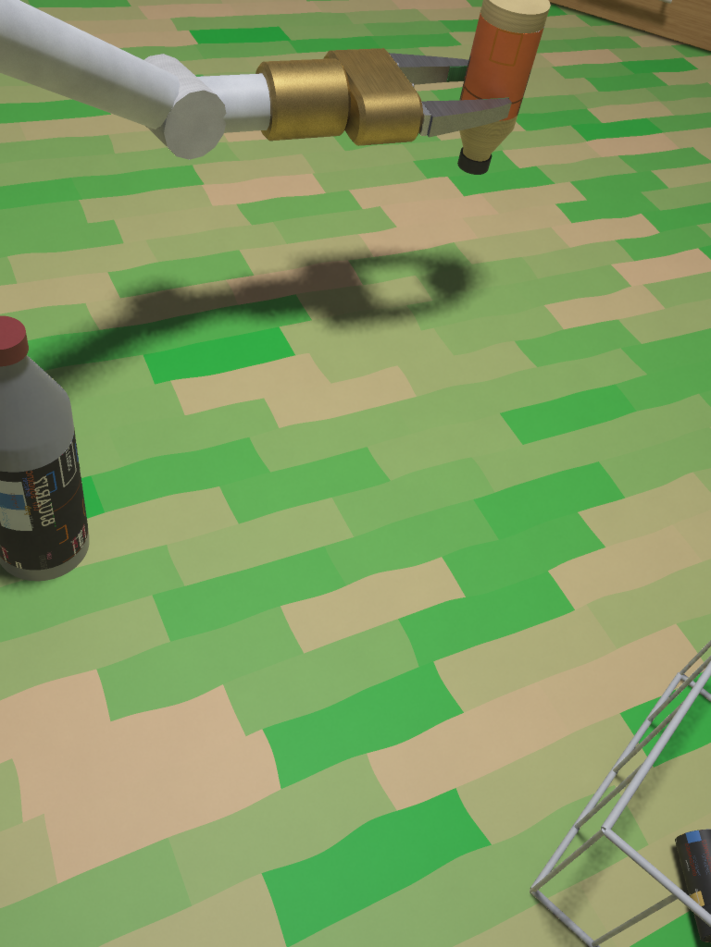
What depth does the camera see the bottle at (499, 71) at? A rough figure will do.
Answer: 71 centimeters
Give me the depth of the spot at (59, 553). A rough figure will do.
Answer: 62 centimeters
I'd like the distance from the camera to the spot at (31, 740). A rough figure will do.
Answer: 56 centimeters
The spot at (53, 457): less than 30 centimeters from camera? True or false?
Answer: False
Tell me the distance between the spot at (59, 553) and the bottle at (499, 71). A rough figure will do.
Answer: 53 centimeters
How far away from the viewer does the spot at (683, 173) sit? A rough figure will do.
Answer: 121 centimeters
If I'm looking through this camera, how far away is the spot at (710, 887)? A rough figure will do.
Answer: 54 centimeters
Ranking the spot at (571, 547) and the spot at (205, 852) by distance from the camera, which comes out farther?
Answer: The spot at (571, 547)
